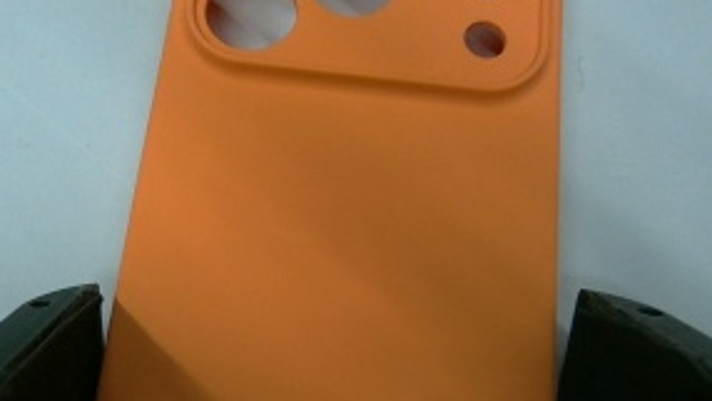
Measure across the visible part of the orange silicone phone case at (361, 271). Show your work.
Actual span ~ 6.7 cm
Opposite edges: (123, 267), (554, 275)
Apparent span = sqrt((554 - 123)**2 + (275 - 267)**2) = 431 px
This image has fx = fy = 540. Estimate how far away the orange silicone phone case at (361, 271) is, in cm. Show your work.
Depth = focal length * actual span / apparent span = 540 * 6.7 / 431 = 8.4 cm
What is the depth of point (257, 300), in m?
0.083
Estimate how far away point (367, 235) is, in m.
0.084
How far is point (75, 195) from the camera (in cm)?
10.8
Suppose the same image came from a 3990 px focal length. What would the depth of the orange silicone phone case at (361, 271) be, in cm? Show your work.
Depth = focal length * actual span / apparent span = 3990 * 6.7 / 431 = 62.0 cm
